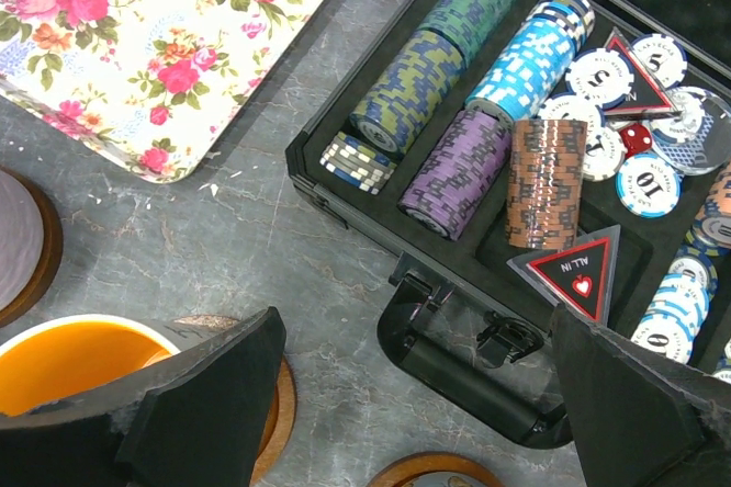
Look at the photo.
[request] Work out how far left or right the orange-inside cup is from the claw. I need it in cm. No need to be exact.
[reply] Left: 14cm
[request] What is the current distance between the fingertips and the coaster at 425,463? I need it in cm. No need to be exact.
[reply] Roughly 17cm
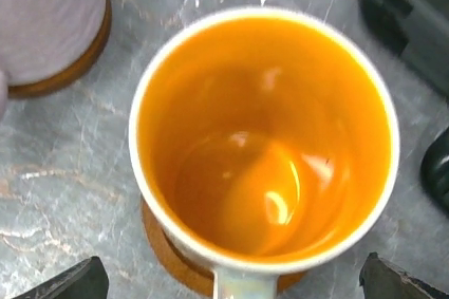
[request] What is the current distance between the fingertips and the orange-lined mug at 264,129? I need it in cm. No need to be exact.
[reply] Roughly 12cm
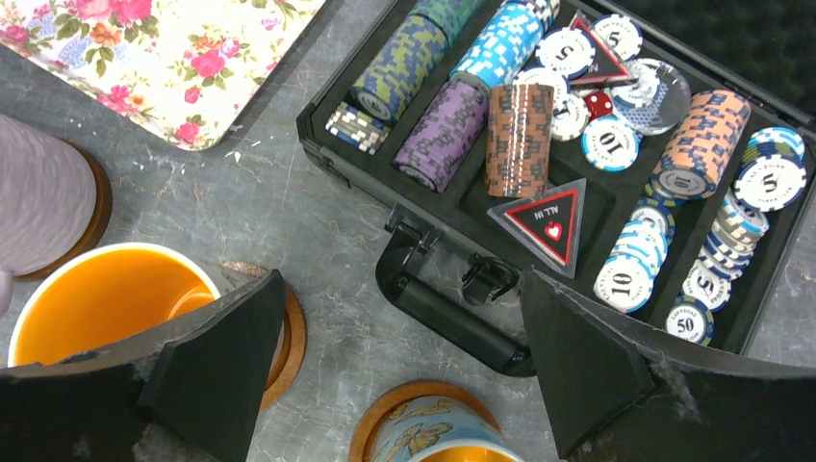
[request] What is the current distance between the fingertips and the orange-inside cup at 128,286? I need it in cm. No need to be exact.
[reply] Roughly 16cm
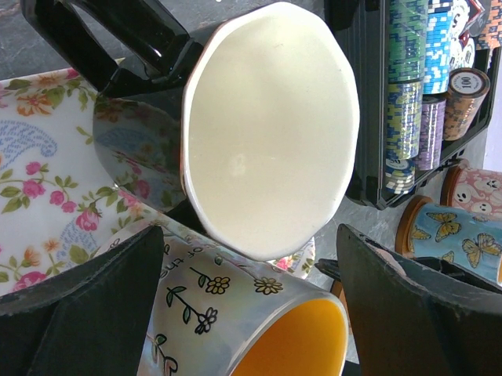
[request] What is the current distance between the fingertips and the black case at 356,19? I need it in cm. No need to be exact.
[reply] Roughly 21cm
